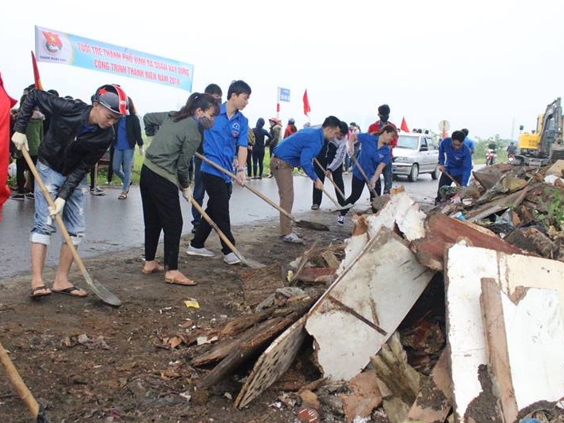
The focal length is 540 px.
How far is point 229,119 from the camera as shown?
601 centimetres

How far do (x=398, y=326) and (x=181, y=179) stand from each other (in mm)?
2679

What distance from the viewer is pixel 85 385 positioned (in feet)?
9.62

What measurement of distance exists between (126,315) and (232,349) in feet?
4.07

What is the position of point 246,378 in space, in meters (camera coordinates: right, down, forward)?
(-0.20, 0.93, 3.02)

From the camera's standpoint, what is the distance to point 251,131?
15246 mm

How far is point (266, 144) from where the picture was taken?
55.9 ft

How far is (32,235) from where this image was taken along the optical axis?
161 inches

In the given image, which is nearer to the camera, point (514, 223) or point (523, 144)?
point (514, 223)

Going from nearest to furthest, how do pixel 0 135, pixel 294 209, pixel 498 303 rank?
pixel 0 135
pixel 498 303
pixel 294 209

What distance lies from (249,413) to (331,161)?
25.9ft

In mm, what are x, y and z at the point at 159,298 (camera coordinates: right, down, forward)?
(-1013, 719, 4429)

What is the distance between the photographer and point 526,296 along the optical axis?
2879 mm

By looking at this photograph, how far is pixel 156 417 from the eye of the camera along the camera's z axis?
268 cm

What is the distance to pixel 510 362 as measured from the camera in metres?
2.68

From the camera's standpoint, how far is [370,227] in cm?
409

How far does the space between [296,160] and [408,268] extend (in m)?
4.46

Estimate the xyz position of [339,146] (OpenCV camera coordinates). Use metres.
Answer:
(1.05, -1.20, 9.92)

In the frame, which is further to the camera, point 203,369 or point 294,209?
point 294,209

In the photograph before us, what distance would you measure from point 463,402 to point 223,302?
94.0 inches

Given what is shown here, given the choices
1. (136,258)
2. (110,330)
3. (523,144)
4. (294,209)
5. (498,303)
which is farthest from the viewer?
(523,144)

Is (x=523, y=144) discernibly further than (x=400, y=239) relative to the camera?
Yes

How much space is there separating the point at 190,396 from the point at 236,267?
280cm
